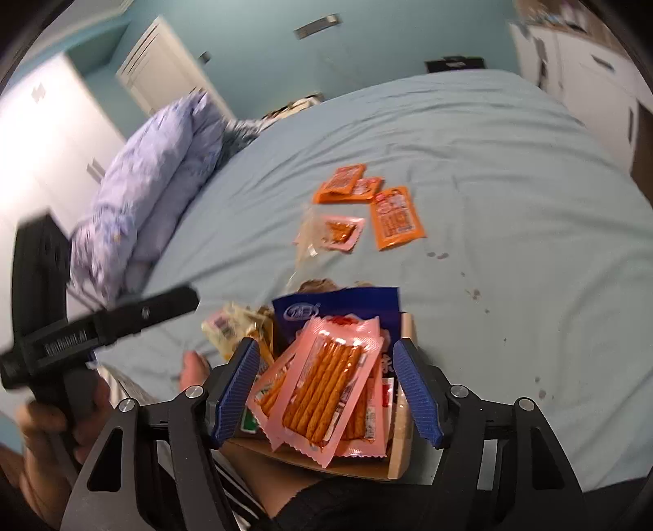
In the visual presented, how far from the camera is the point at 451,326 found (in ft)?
0.755

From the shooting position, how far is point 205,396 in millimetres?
74

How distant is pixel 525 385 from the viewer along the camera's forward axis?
0.530 feet

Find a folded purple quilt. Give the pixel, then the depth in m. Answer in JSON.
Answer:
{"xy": [155, 180], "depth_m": 0.688}

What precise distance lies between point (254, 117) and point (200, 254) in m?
1.907

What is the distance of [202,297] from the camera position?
0.436 m

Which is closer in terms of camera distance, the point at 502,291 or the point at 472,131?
the point at 502,291

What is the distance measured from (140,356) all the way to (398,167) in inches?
25.53

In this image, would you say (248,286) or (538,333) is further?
(248,286)

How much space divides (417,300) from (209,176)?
1009 mm

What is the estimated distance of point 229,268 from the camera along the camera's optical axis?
0.449m

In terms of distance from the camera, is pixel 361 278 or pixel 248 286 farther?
pixel 248 286

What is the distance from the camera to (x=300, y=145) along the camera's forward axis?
69.1 cm

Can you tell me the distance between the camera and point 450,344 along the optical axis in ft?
0.721

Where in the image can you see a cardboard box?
(398, 441)

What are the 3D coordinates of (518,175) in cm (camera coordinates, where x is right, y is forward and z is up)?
(30.0, 28.8, 15.8)

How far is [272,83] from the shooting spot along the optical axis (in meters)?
1.568

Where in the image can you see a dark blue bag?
(339,304)

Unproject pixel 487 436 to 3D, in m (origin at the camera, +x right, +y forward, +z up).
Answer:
(0.055, 0.060, -0.053)

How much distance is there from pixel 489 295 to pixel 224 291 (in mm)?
395
